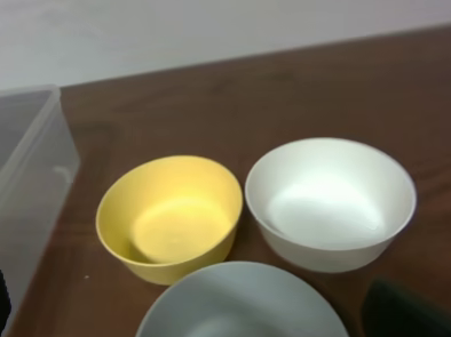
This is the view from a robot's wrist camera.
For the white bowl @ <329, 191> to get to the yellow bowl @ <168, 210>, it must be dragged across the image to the left.
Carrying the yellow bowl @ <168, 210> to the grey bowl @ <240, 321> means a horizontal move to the right in the frame.
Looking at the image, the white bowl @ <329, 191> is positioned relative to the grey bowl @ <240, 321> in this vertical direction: up.
